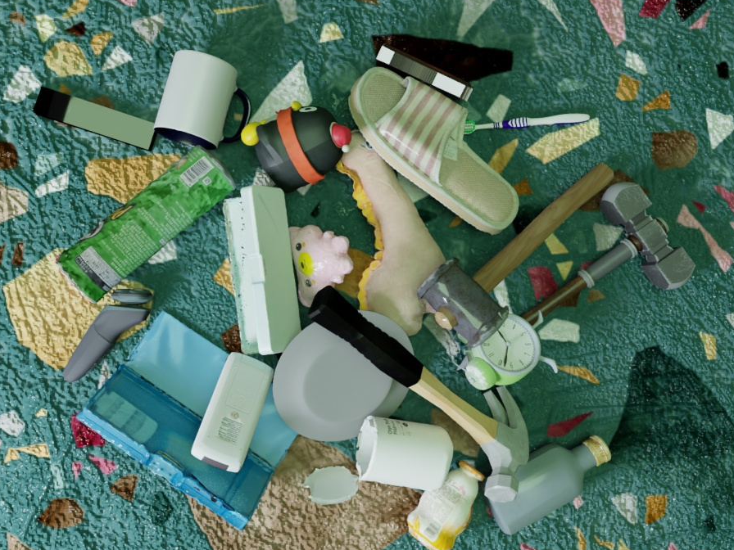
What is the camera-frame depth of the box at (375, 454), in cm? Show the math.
Edge pixels: (323, 468), (453, 450)
True span across the line of sight ≈ 15.7 cm
Apparent span = √((453 − 323)² + (468 − 450)²) = 131 px
Focal length ≈ 750 px
Depth = focal length × true span / apparent span = 750 × 15.7 / 131 = 89.9 cm
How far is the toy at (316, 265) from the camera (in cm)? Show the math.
Edge pixels: (309, 225), (309, 306)
True span across the line of sight ≈ 9.9 cm
Apparent span = 306 − 225 = 81 px
Depth = focal length × true span / apparent span = 750 × 9.9 / 81 = 91.7 cm
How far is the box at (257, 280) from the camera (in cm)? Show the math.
Edge pixels: (252, 186), (273, 354)
True span across the line of sight ≈ 20.5 cm
Apparent span = √((273 − 252)² + (354 − 186)²) = 169 px
Depth = focal length × true span / apparent span = 750 × 20.5 / 169 = 91.0 cm
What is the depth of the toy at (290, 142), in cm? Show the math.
Edge pixels: (274, 184), (349, 128)
True span across the line of sight ≈ 11.2 cm
Apparent span = √((349 − 274)² + (184 − 128)²) = 94 px
Depth = focal length × true span / apparent span = 750 × 11.2 / 94 = 89.4 cm
